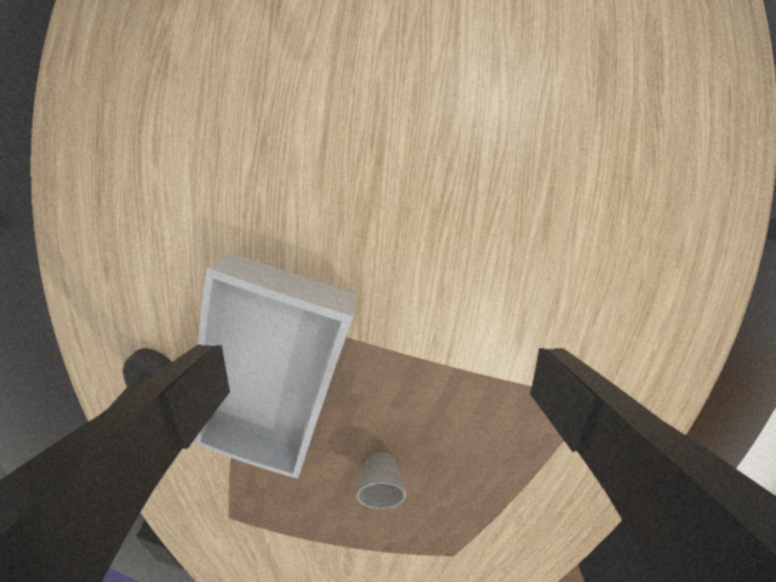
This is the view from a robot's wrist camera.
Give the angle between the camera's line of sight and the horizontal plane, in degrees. 69°
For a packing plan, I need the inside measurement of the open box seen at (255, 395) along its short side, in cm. 11.0 centimetres
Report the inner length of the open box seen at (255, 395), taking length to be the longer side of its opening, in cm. 20.2 centimetres
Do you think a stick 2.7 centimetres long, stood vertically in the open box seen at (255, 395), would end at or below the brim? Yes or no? yes
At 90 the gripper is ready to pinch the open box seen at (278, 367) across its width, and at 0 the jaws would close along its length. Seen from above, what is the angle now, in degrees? 71°
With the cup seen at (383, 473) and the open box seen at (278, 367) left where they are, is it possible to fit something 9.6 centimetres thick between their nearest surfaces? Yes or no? no
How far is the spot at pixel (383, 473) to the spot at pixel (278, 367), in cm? 16.5 centimetres
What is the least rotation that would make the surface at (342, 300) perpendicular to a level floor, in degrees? 0°
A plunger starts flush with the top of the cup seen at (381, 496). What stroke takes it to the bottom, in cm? 5.2 centimetres
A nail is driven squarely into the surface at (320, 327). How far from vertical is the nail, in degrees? 0°
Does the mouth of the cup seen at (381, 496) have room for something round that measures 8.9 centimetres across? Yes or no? no
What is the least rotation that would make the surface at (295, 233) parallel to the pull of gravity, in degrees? 90°
